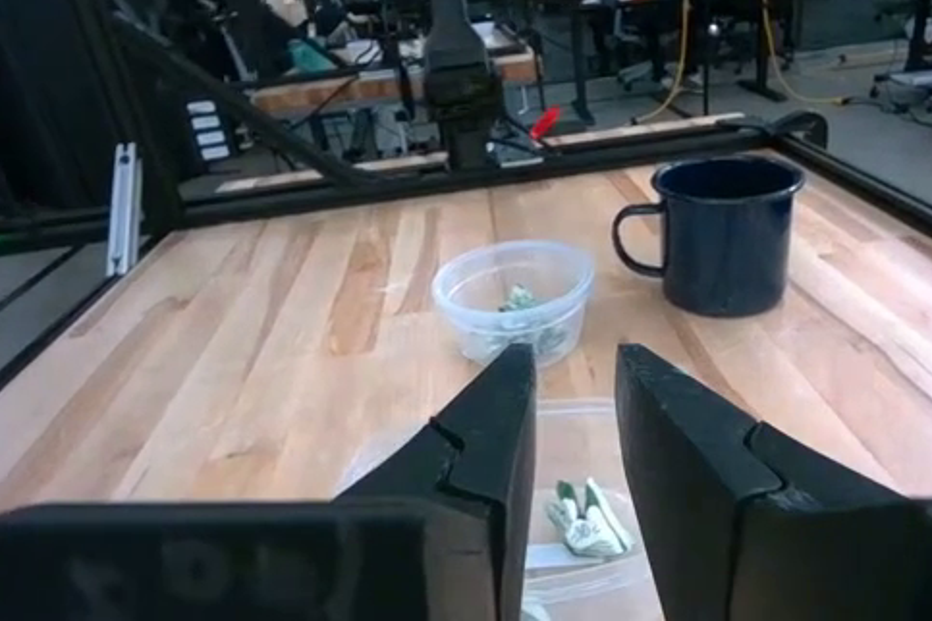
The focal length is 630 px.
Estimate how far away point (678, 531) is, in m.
0.08
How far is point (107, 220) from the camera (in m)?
0.75
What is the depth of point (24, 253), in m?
0.74
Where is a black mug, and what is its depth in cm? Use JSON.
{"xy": [722, 238], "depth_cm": 40.9}
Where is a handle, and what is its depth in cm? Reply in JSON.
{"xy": [641, 209], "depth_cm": 45.7}
